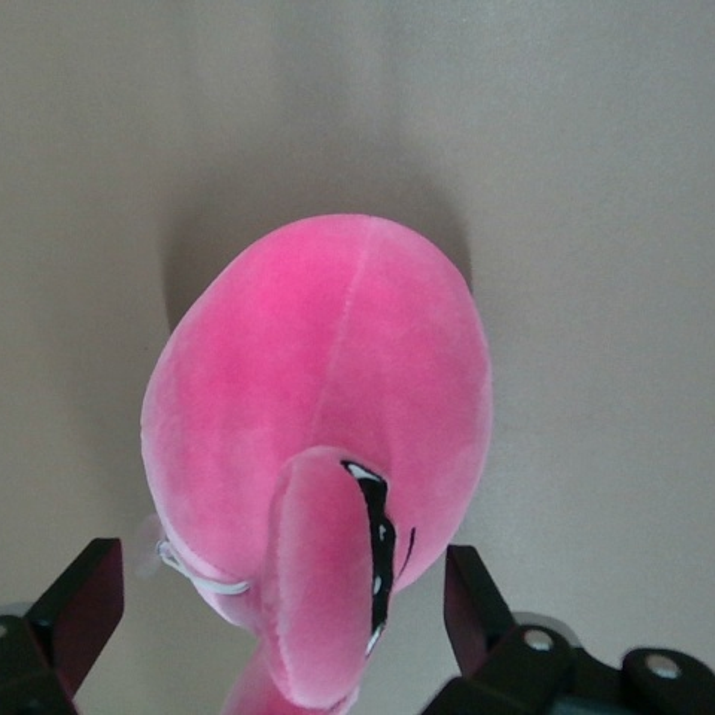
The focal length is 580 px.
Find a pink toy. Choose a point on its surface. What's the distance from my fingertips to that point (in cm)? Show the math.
Where the fingertips would meet: pixel (284, 582), depth ≈ 16.4 cm
Pink toy: pixel (318, 417), depth ≈ 16.8 cm
Ahead = object depth - fingertip depth = 16.8 - 16.4 = 0.4 cm
Right of the fingertips ≈ 1.0 cm
Down from the fingertips ≈ -4.7 cm
Total distance = √(ahead² + right² + down²) = √(0.4² + 1.0² + (-4.7)²) = 4.8 cm
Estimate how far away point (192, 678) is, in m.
0.435
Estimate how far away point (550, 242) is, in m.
0.260
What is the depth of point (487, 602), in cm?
12.1
